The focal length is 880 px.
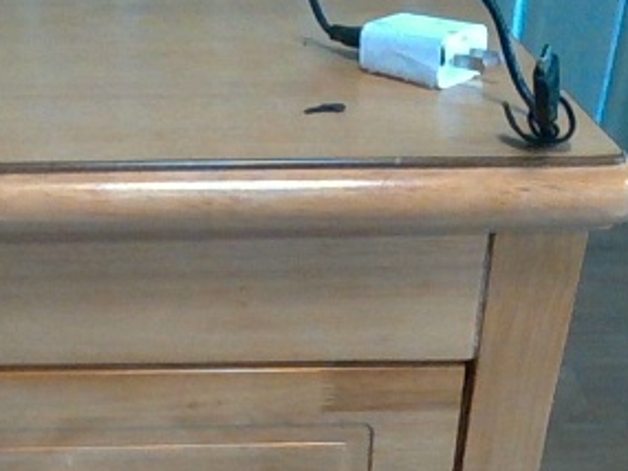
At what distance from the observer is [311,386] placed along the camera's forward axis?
376mm

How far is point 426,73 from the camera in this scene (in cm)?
40.8

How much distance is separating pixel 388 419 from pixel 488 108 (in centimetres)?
14.0

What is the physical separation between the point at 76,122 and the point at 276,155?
0.303ft

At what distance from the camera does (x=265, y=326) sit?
36.0 cm

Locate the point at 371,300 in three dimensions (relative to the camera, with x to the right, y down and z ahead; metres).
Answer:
(0.023, 0.027, 0.355)

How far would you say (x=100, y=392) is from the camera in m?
0.373

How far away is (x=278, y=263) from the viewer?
34.6 centimetres

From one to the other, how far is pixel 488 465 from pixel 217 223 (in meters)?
0.174

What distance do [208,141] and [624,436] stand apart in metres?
0.772

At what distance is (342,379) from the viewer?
0.375m

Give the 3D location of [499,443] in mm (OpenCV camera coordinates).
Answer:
(83, 94, 390)

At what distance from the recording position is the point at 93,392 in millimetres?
373

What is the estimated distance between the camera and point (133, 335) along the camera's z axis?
0.358m
